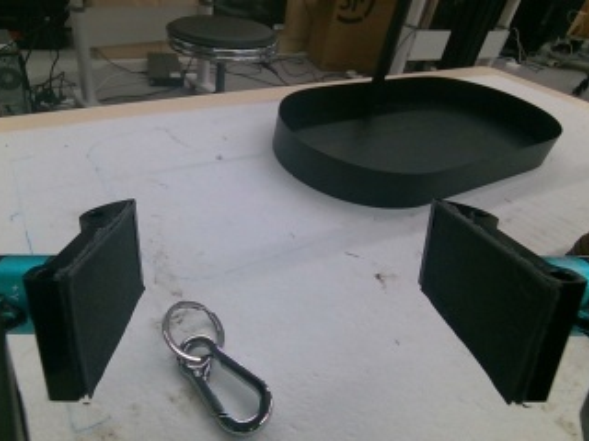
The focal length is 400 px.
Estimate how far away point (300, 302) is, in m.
0.210
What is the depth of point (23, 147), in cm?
30.1
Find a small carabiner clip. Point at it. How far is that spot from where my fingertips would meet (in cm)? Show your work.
Where the fingertips would meet: pixel (280, 247), depth ~ 11.4 cm
Small carabiner clip: pixel (196, 372), depth ~ 16.9 cm
Ahead = object depth - fingertip depth = 16.9 - 11.4 = 5.5 cm
Right of the fingertips ~ -3.1 cm
Down from the fingertips ~ 5.7 cm
Straight-line distance = sqrt(ahead**2 + right**2 + down**2) = sqrt(5.5**2 + (-3.1)**2 + 5.7**2) = 8.5 cm
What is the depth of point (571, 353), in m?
0.203
